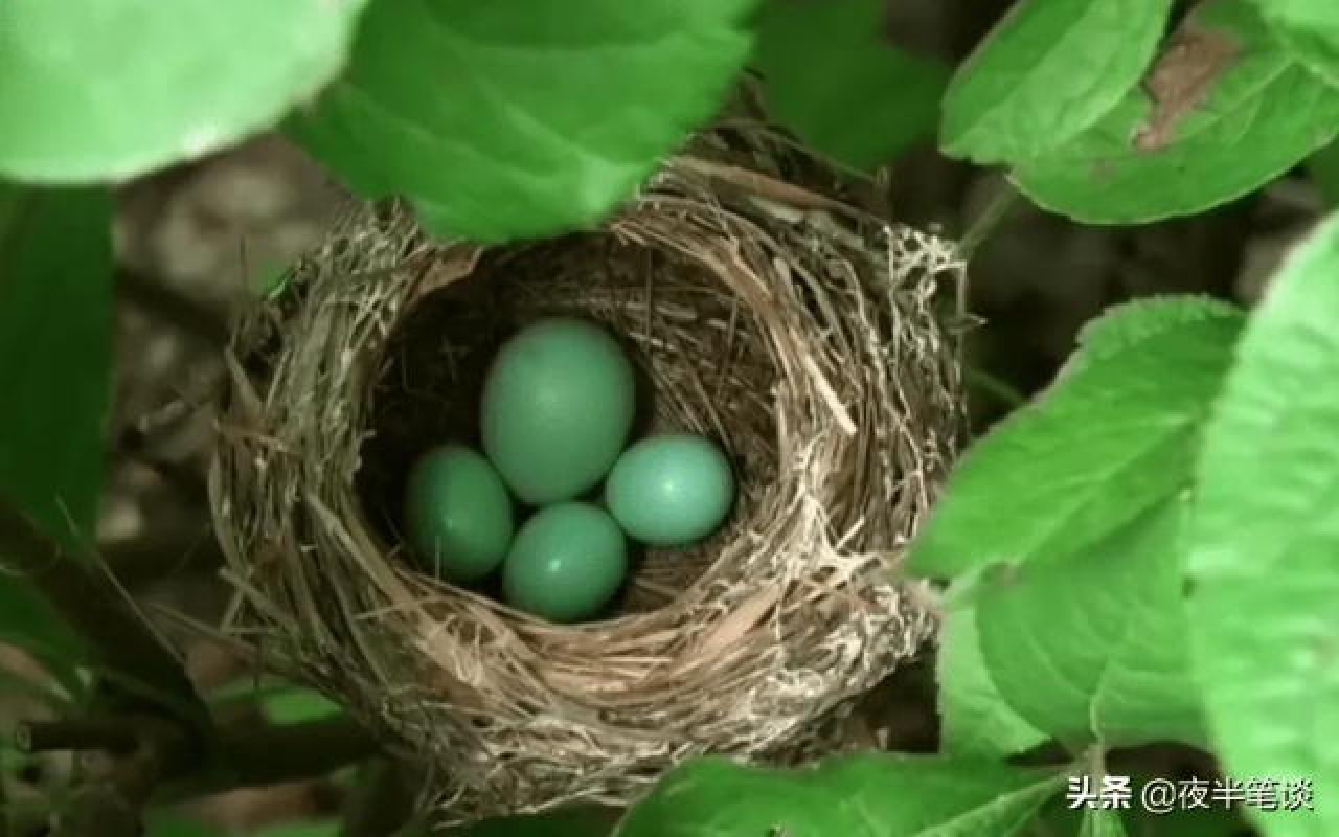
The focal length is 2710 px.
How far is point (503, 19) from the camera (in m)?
0.346
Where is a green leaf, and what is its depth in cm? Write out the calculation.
Pixel: (1084, 444)
Edge pixels: (917, 574), (1239, 314)
Size in the image = sqrt((1239 - 917)**2 + (574 - 314)**2) = 414 px
True size ~ 5.5 cm
Depth = focal length * true size / size in the image = 2710 * 5.5 / 414 = 36.0 cm
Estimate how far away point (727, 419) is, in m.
0.527
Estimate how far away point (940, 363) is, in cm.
46.7
